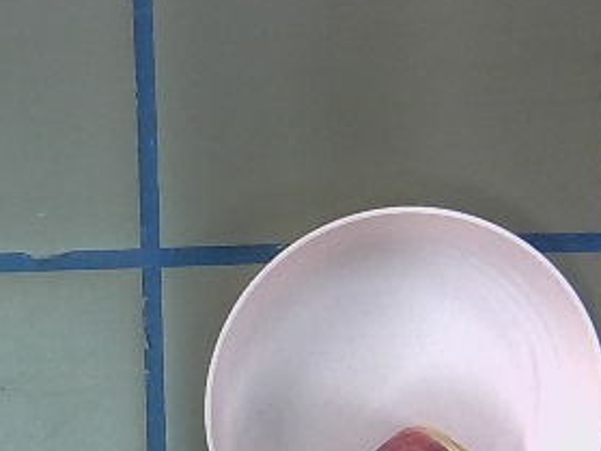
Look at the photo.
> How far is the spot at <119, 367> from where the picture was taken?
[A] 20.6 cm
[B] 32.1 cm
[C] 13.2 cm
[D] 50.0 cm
[D] 50.0 cm
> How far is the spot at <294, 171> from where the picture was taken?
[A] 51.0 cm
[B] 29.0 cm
[A] 51.0 cm
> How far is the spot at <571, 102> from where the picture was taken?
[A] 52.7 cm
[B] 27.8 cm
[A] 52.7 cm
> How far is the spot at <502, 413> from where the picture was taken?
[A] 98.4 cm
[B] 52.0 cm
[B] 52.0 cm
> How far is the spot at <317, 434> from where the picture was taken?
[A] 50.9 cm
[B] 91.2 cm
[A] 50.9 cm
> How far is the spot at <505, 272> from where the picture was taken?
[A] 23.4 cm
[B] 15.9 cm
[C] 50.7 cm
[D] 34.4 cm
[C] 50.7 cm
